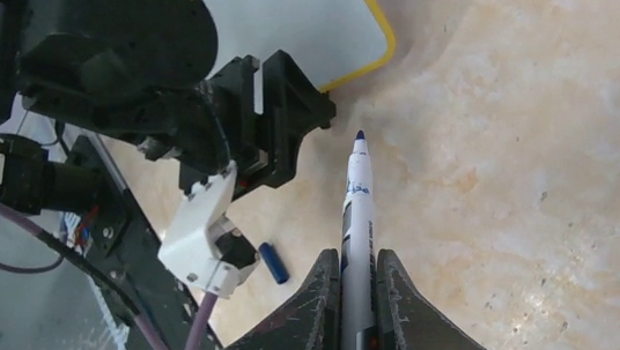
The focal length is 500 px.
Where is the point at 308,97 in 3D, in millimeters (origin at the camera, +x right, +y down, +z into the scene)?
(0, -56, 371)

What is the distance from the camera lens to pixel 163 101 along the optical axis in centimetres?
28.4

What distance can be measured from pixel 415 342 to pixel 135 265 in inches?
23.32

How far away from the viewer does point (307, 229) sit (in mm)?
451

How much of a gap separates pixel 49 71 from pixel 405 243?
256 mm

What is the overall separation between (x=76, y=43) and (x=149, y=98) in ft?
0.178

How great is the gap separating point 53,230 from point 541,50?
0.706 metres

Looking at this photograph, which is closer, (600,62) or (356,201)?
(356,201)

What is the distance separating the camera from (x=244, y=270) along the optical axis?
12.23 inches

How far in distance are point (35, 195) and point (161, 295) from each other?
0.196 meters

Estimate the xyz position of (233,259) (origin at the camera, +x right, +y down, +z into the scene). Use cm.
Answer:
(-4.4, 5.0, 30.4)

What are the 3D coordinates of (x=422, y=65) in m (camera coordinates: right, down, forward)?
(0.091, -0.088, 0.398)

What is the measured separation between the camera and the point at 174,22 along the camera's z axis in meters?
0.235

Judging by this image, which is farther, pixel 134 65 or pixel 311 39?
pixel 311 39

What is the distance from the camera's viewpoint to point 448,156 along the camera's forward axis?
368 millimetres

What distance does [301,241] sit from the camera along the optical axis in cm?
45.4

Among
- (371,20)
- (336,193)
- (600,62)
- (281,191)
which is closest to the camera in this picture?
(600,62)

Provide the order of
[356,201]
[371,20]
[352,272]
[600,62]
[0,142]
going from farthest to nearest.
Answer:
[0,142] → [371,20] → [600,62] → [356,201] → [352,272]

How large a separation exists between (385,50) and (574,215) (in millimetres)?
186

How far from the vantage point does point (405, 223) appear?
383mm

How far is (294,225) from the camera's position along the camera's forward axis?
1.515 feet

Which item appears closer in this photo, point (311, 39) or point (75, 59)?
point (75, 59)

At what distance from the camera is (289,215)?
46.9 centimetres
